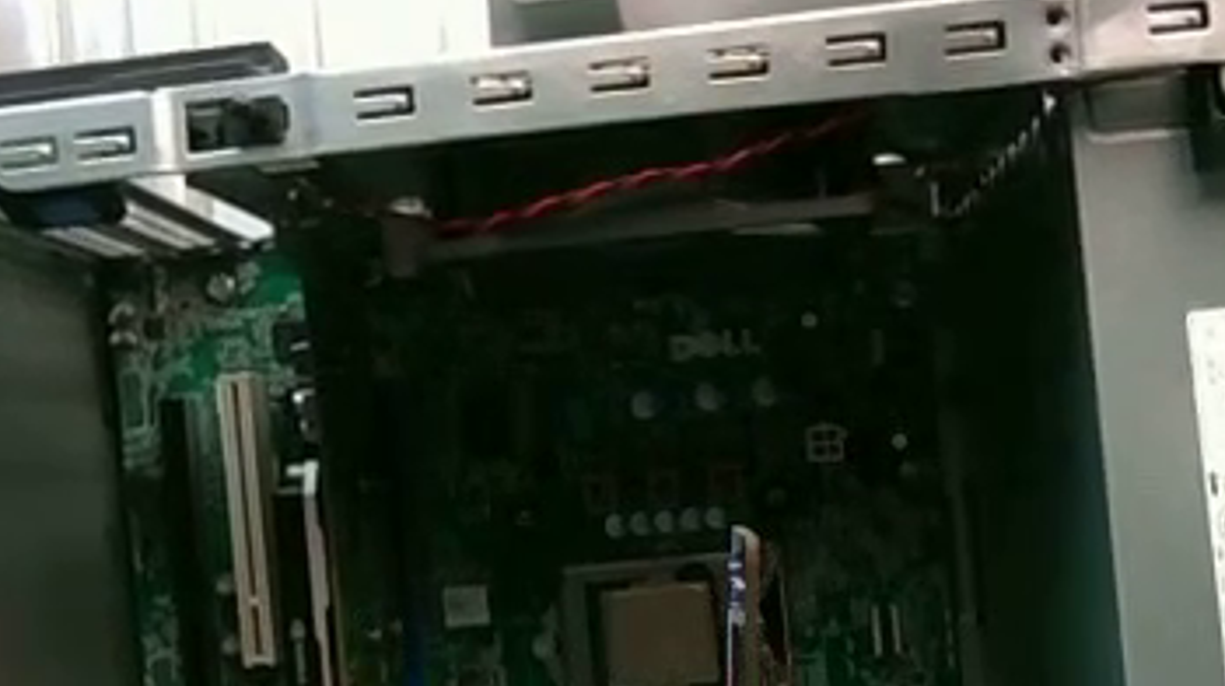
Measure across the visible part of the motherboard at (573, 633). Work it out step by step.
Physical size ≈ 24.2 cm
Edges: (144, 665), (957, 606)
Apparent size = √((957 − 144)² + (665 − 606)²) = 815 px
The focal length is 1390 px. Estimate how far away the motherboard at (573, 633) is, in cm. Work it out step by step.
Distance = focal length × physical size ÷ apparent size = 1390 × 24.2 ÷ 815 = 41.3 cm
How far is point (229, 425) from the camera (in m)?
0.404
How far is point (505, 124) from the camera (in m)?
0.256
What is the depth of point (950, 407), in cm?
40.9
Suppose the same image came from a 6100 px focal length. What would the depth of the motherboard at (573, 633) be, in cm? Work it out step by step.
Distance = focal length × physical size ÷ apparent size = 6100 × 24.2 ÷ 815 = 181.1 cm
